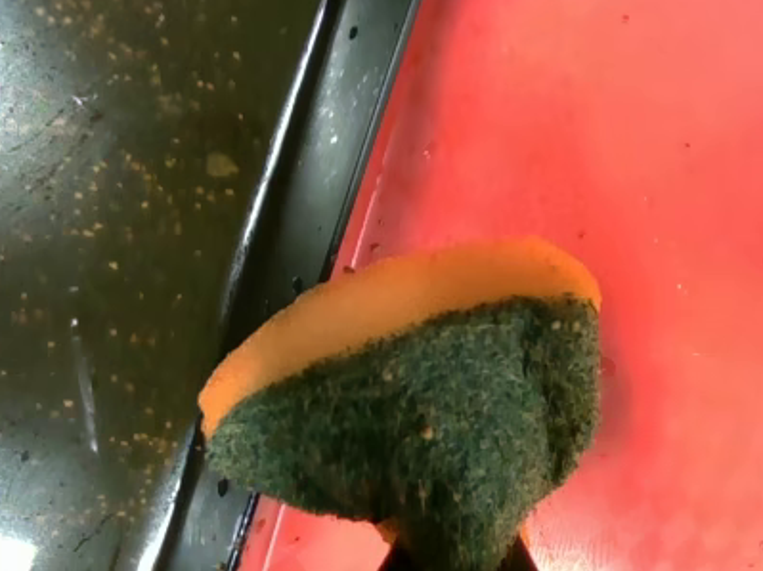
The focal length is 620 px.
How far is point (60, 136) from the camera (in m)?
0.106
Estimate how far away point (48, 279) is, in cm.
11.1
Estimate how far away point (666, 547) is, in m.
0.188
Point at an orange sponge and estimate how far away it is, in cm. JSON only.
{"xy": [423, 411], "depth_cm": 7.5}
